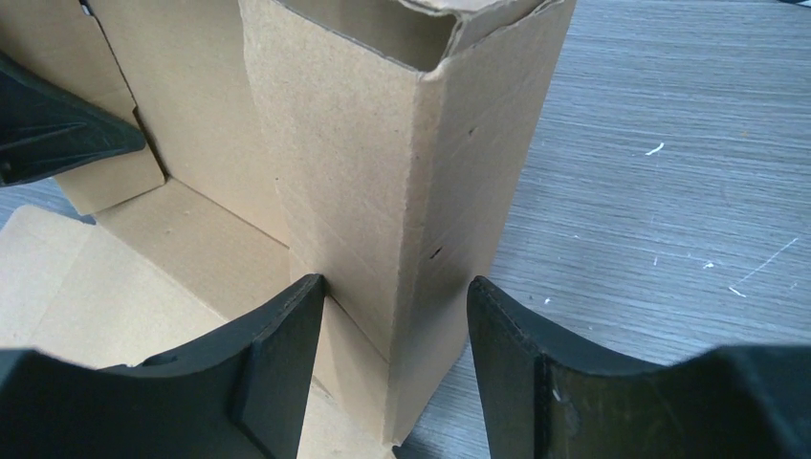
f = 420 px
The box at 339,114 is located 0.071 m from the end effector's fingertips.
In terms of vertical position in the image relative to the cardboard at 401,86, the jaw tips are further down.
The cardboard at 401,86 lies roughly 0.084 m from the fingertips.
